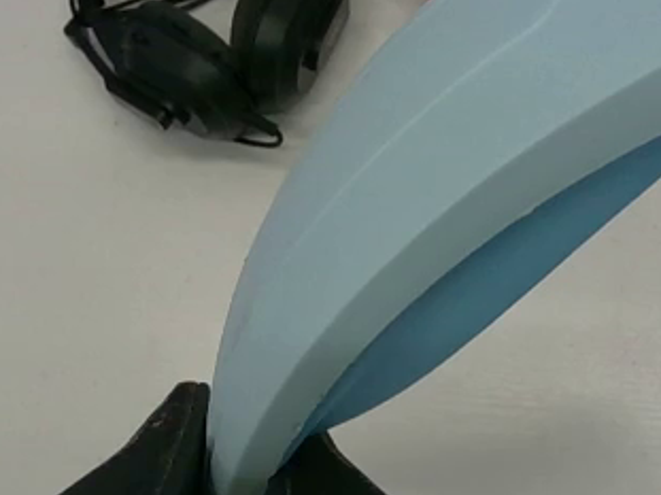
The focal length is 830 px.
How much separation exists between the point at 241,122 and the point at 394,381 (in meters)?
0.358

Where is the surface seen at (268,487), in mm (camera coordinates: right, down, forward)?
(-7, 29, 98)

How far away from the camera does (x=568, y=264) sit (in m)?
0.440

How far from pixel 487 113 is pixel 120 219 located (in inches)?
16.78

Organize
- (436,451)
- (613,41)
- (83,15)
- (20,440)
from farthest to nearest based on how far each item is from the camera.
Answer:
(83,15)
(20,440)
(436,451)
(613,41)

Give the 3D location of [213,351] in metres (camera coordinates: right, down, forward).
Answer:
(-0.065, 0.057, 0.451)

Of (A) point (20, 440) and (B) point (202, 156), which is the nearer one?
(A) point (20, 440)

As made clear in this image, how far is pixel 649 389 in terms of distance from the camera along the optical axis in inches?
16.36

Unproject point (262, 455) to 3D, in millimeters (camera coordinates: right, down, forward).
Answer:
(-8, 25, 97)

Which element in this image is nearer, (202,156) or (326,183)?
(326,183)

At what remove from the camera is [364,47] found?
495 mm

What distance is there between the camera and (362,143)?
0.093m

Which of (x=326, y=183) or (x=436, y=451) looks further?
(x=436, y=451)

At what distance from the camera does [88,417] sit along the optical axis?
17.71 inches

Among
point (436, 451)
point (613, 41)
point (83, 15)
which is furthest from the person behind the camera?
point (83, 15)

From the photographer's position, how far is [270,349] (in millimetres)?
94

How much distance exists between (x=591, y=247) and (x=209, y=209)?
209 millimetres

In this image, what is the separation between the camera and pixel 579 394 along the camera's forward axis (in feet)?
1.376

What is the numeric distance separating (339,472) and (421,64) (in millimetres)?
47

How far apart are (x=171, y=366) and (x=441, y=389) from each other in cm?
14.7

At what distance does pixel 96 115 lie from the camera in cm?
50.7

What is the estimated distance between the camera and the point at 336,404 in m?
0.103

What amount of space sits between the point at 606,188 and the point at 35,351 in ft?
1.403
